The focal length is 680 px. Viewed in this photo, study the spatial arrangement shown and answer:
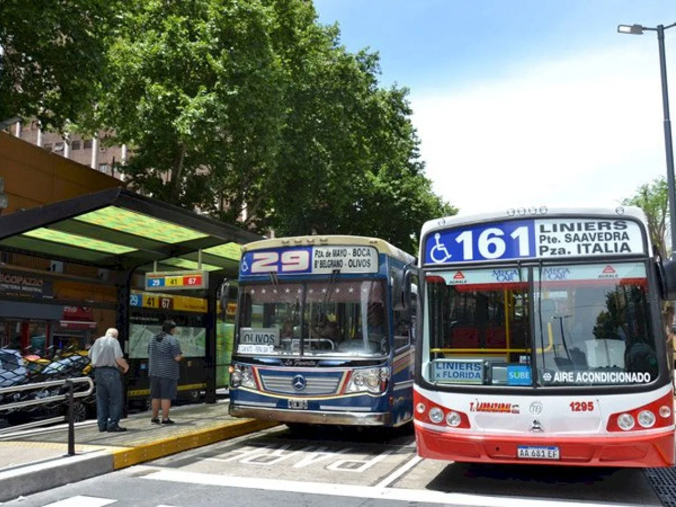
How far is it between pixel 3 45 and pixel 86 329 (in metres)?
17.6

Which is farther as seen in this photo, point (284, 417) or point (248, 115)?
point (248, 115)

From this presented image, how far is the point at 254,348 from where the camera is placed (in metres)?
9.79

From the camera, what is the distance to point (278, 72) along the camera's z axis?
18.4 metres

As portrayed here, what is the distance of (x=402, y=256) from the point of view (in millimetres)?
10583

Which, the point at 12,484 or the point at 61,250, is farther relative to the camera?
the point at 61,250

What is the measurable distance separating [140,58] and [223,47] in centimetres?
218

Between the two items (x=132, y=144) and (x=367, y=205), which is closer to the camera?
(x=132, y=144)

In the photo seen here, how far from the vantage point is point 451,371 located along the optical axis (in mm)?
6950

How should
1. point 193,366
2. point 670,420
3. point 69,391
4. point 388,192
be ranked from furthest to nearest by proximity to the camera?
point 388,192
point 193,366
point 69,391
point 670,420

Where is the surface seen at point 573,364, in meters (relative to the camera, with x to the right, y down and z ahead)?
(2.28, 1.07, 6.52)

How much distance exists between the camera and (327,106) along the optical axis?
74.5 ft

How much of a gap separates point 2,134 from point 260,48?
7.89 meters

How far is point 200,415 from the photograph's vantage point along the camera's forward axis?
1192 centimetres

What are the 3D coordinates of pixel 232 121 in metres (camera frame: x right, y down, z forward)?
(-2.84, -3.56, 18.29)

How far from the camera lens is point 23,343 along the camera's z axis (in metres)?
21.6

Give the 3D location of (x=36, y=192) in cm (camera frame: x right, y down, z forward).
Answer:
(-939, -189, 2107)

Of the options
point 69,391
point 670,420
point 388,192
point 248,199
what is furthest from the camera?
point 388,192

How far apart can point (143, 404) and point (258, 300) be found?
4163mm

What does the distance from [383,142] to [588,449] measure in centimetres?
1966

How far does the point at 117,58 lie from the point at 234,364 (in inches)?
442

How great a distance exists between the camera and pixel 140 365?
1243 cm

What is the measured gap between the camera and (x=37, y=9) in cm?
1060
